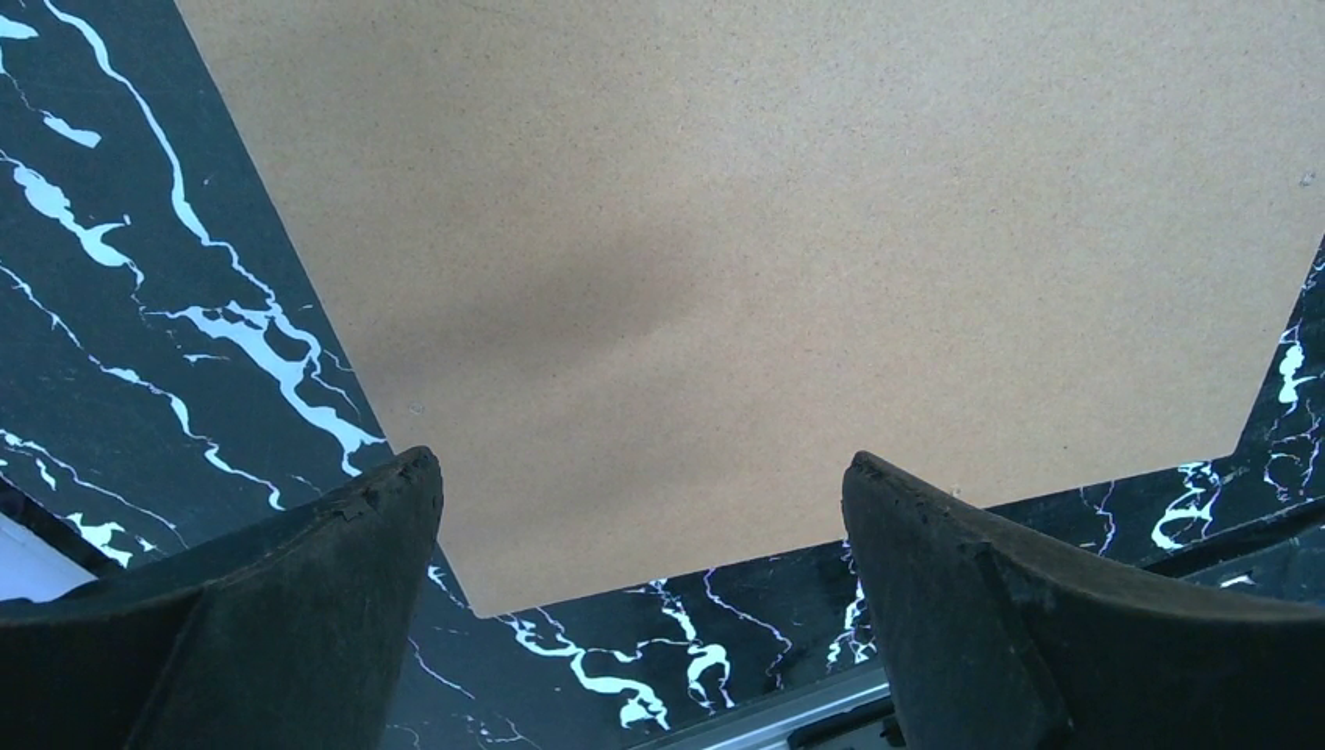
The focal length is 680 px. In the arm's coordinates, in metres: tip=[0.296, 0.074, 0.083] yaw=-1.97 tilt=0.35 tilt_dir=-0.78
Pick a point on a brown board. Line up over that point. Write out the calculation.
Brown board: pixel (719, 242)
Spot straight below the gripper: (613, 326)
Offset right in the image ~ 0.031 m
Offset up in the image ~ 0.025 m
Image right, in the arm's axes = (cos(yaw), sin(yaw)) = (cos(-1.97), sin(-1.97)) = (-0.389, -0.921)
Image up, in the arm's axes = (-sin(yaw), cos(yaw)) = (0.921, -0.389)
Move = offset right * image right + offset up * image up = 0.031 * (-0.389, -0.921) + 0.025 * (0.921, -0.389) = (0.011, -0.038) m
Goal = tip + move = (0.296, 0.074) + (0.011, -0.038) = (0.307, 0.036) m
Length of the move = sqrt(0.011**2 + (-0.038)**2) = 0.040 m
Already lined up (within 0.02 m)? 0.040 >= 0.02, so no
